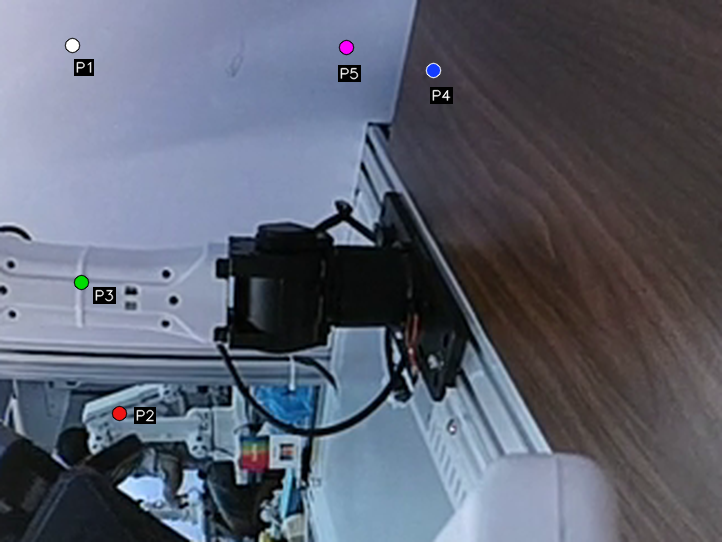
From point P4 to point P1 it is 0.331m.
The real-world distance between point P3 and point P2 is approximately 1.030m.
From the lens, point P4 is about 0.573m away.
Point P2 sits 1.434m from the camera.
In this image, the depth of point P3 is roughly 0.485m.
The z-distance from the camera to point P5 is 0.683m.
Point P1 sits 0.636m from the camera.
